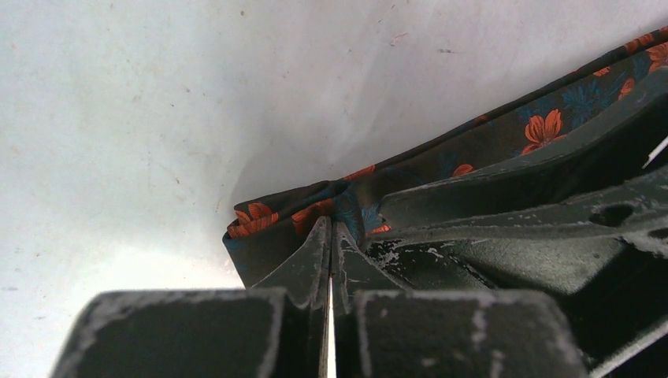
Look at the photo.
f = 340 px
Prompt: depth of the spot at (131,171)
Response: 13.1 centimetres.

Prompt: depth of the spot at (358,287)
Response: 7.8 centimetres.

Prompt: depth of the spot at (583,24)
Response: 21.8 centimetres.

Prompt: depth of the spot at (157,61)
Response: 12.5 centimetres.

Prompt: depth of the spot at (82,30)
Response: 11.4 centimetres.

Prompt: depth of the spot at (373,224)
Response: 16.9 centimetres.

